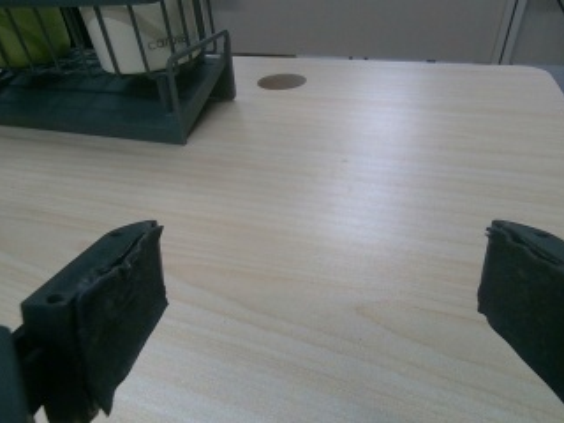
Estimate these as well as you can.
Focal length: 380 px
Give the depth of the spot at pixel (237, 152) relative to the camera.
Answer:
27.4 centimeters
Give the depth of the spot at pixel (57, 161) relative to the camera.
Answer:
28.0 centimeters
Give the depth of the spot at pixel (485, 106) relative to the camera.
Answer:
31.2 centimeters
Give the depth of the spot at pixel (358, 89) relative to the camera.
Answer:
36.2 centimeters
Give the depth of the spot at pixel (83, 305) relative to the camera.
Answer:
6.2 centimeters
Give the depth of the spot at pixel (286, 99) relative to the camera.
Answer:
35.1 centimeters
